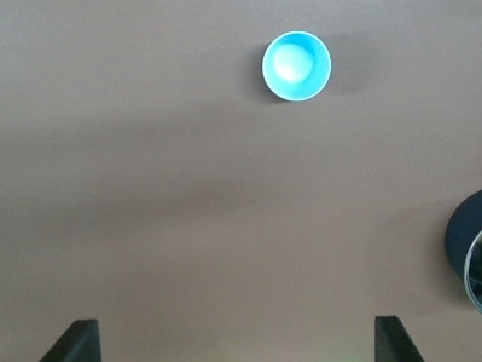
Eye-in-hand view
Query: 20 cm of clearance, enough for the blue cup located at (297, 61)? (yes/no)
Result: Yes
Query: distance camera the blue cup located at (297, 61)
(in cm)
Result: About 58.6 cm
